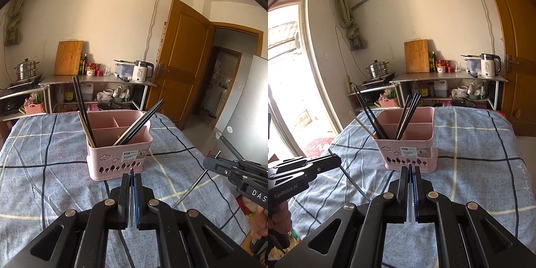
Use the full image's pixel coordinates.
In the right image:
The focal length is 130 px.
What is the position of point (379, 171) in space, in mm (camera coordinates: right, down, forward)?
(-64, 107, 348)

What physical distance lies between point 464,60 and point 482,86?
377 millimetres

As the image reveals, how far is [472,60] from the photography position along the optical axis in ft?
3.30

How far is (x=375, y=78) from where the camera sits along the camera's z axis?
1.38 meters

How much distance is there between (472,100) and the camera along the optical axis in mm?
1207

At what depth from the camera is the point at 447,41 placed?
3.740 feet

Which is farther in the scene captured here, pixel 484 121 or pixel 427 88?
pixel 427 88

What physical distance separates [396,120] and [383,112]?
43 millimetres

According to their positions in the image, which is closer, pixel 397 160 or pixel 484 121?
pixel 397 160

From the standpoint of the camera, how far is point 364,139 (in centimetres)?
49.7

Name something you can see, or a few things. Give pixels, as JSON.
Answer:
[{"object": "thin metal chopstick", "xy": [354, 183]}]

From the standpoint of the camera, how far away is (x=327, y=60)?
1126 millimetres

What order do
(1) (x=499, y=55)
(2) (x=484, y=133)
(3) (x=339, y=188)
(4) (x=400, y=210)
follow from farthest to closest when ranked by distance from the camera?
(1) (x=499, y=55)
(2) (x=484, y=133)
(3) (x=339, y=188)
(4) (x=400, y=210)

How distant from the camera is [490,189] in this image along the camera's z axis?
8.61 inches

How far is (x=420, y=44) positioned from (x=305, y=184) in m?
1.64

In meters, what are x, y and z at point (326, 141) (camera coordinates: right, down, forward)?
(-1.367, 0.126, 1.987)

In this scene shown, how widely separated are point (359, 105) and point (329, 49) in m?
0.92

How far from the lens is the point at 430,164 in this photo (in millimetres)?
304
